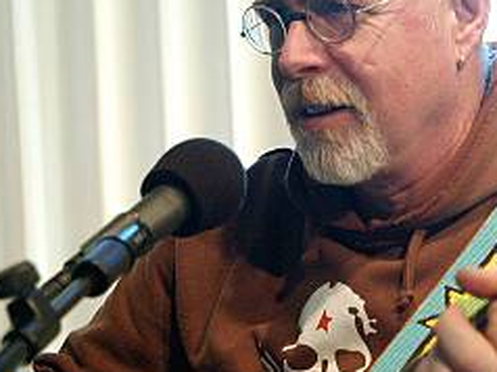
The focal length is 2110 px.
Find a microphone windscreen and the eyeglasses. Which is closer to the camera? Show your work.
Microphone windscreen: pixel (201, 180), depth ~ 135.2 cm
Eyeglasses: pixel (318, 17), depth ~ 150.0 cm
Depths: 135.2 < 150.0
Answer: microphone windscreen
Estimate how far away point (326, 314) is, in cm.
153.4
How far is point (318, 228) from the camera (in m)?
1.58
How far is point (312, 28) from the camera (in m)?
1.50
